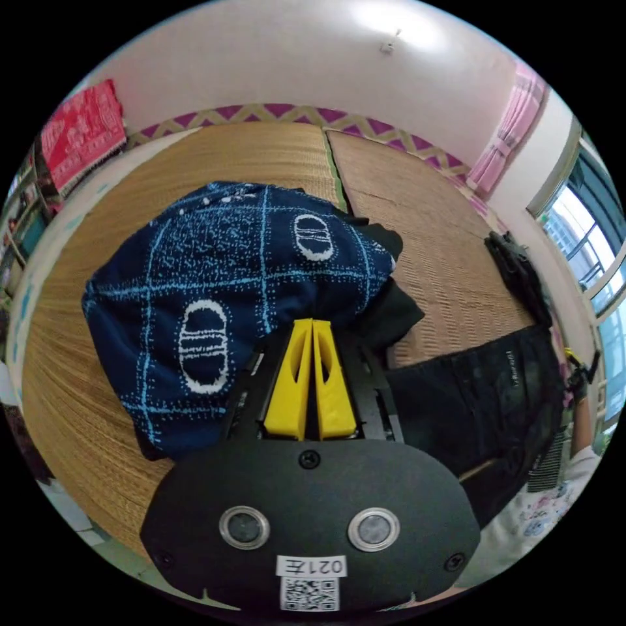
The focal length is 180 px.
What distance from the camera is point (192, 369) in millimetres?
122

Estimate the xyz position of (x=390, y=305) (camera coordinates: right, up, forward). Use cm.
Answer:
(8.8, 1.5, 20.8)

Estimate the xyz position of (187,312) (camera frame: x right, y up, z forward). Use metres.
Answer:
(-0.110, 0.005, 0.135)

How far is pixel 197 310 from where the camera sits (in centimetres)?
13.8

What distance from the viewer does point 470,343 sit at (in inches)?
10.37

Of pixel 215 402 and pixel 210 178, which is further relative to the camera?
pixel 210 178

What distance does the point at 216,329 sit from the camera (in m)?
0.14

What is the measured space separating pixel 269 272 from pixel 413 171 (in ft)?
3.34

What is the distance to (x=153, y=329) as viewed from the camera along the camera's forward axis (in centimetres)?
12.2

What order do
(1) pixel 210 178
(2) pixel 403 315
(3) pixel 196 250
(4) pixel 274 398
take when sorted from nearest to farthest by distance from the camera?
1. (4) pixel 274 398
2. (3) pixel 196 250
3. (2) pixel 403 315
4. (1) pixel 210 178

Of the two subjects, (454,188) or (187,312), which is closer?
(187,312)

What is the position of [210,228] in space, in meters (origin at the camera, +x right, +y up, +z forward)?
(-0.112, 0.095, 0.164)

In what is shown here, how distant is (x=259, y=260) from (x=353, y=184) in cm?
45.6

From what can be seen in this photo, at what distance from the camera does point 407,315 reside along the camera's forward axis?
0.21m

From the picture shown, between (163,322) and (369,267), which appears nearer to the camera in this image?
(163,322)

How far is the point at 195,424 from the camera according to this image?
0.367 feet

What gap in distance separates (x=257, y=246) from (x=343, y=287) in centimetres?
9.3

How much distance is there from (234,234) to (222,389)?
148 mm

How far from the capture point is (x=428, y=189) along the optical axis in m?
0.58

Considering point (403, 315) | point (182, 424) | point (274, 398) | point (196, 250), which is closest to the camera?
point (274, 398)

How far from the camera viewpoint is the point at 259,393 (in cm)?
7.2

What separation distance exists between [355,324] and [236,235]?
155 millimetres

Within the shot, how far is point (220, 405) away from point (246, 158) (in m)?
0.70
